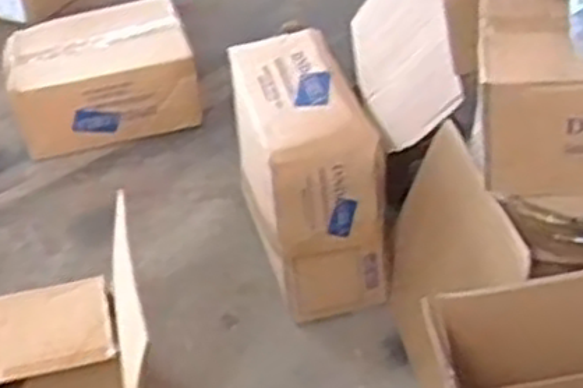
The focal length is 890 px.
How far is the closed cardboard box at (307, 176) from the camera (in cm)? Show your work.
Endpoints: (275, 36), (352, 313)
Real size ≈ 40.6 cm
Size in pixels = √((352 - 275)² + (313 - 36)²) = 288 px
Distance = focal length · real size / size in pixels = 890 · 40.6 / 288 = 125.5 cm
